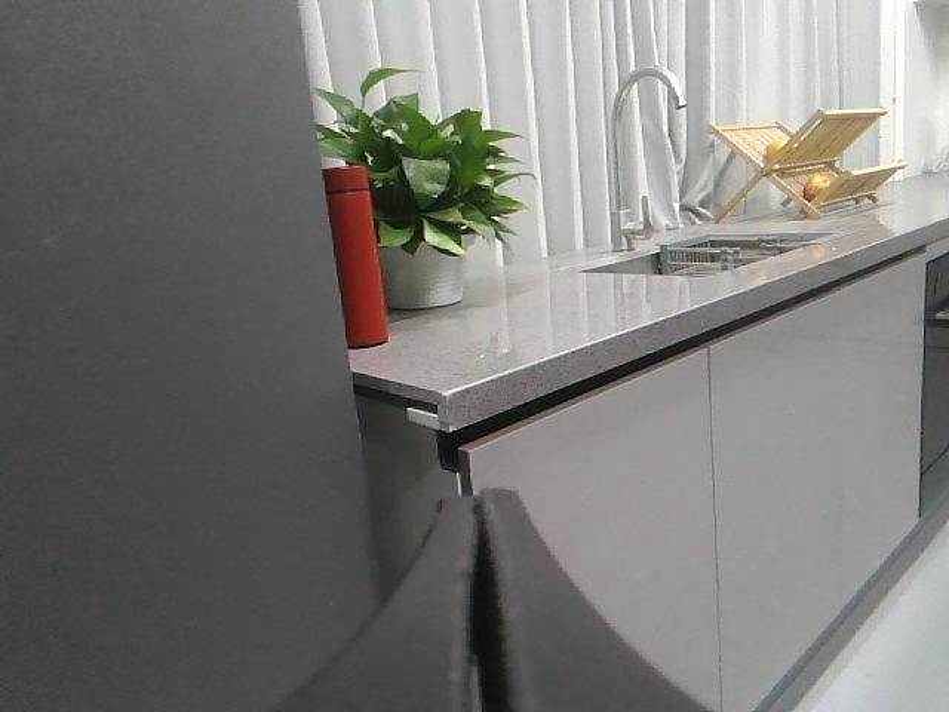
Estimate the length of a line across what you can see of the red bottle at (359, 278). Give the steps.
Actual span ~ 22.6 cm
Edges: (344, 166), (369, 345)
Span in the image = sqrt((369 - 344)**2 + (345 - 166)**2) = 181 px
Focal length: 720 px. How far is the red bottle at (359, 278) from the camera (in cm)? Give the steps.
Depth = focal length * actual span / span in the image = 720 * 22.6 / 181 = 89.9 cm
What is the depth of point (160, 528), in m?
0.57
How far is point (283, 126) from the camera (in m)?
0.61
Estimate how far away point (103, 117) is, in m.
0.51
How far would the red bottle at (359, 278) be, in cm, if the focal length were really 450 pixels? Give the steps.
Depth = focal length * actual span / span in the image = 450 * 22.6 / 181 = 56.2 cm
